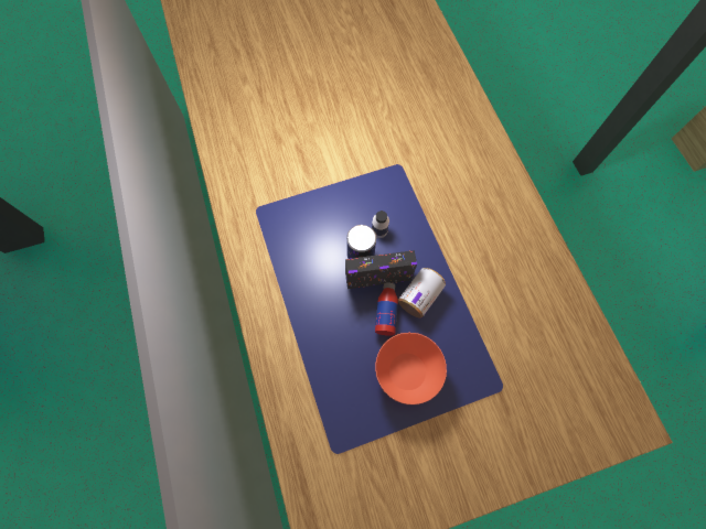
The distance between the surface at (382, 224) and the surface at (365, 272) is 15.7 cm.
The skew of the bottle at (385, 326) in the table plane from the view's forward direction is 6 deg.
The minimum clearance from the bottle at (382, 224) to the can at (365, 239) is 2.9 cm.
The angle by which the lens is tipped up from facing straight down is 21 deg.
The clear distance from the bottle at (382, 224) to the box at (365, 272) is 9.5 cm.
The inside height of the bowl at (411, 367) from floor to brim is 6.7 cm.
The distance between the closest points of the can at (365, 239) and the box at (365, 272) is 1.8 cm.
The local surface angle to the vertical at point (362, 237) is 90 deg.
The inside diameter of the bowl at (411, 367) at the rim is 16.2 cm.
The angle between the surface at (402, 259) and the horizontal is 1 deg.
